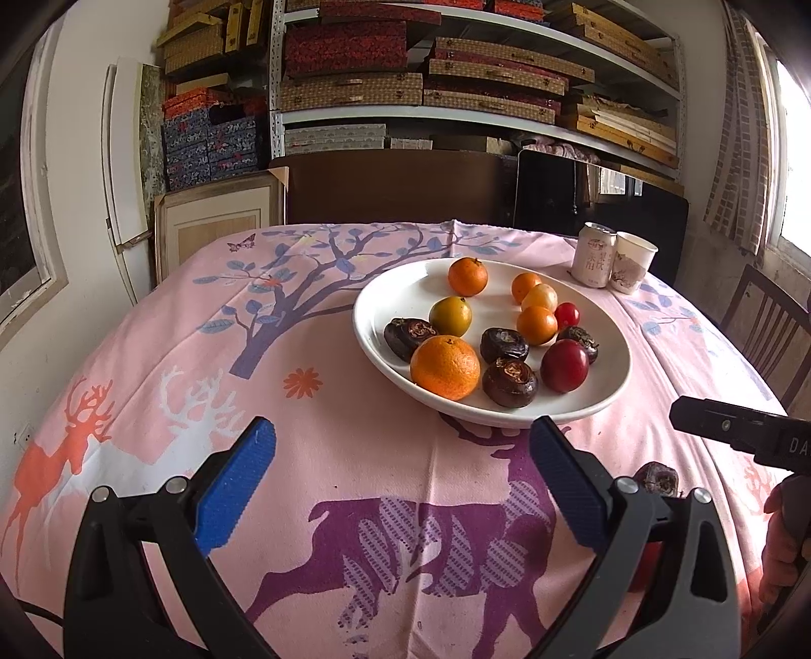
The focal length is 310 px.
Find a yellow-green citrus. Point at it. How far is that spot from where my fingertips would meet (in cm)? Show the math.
Where the fingertips would meet: pixel (400, 414), depth ≈ 13.1 cm
Yellow-green citrus: pixel (450, 316), depth ≈ 26.0 cm
Forward = object depth - fingertip depth = 26.0 - 13.1 = 12.9 cm
Right of the fingertips ≈ 4.1 cm
Down from the fingertips ≈ -4.9 cm
Total distance = √(forward² + right² + down²) = √(12.9² + 4.1² + (-4.9)²) = 14.4 cm
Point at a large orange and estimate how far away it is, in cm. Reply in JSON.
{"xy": [445, 368], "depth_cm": 19.2}
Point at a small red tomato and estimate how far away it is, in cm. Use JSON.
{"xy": [566, 315], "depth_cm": 28.6}
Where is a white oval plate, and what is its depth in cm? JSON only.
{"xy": [396, 299], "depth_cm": 31.8}
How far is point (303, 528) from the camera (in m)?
0.14
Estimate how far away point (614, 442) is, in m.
0.19
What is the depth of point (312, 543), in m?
0.14
